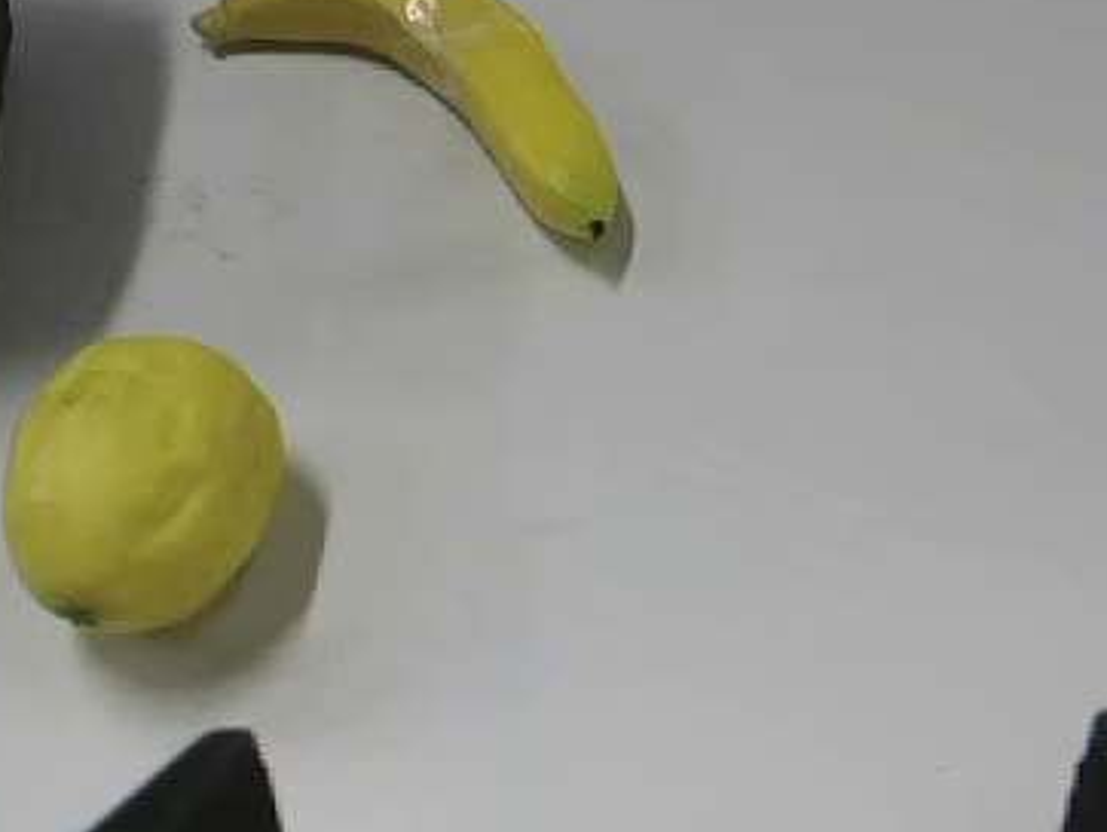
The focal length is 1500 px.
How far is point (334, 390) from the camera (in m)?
0.473
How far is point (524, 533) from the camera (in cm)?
43.5
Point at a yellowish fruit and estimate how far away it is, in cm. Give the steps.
Position in the image: (145, 481)
Opposite edges: (88, 625), (192, 340)
Size in the image = √((192 - 88)² + (625 - 340)²) = 303 px
Real size ≈ 8.0 cm
Distance = focal length · real size / size in the image = 1500 · 8.0 / 303 = 39.6 cm
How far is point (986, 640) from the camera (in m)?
0.405
